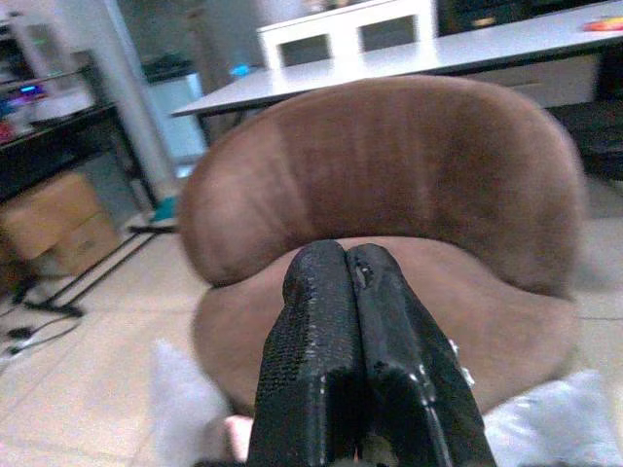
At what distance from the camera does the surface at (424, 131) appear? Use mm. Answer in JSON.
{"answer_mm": 907}

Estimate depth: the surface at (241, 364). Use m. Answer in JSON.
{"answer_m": 0.73}

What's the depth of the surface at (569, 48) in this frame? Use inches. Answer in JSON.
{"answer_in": 37}

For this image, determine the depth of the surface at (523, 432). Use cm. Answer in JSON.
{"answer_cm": 54}

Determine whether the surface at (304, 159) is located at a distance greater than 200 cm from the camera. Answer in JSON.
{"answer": false}

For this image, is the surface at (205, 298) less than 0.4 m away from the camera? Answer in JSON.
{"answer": false}

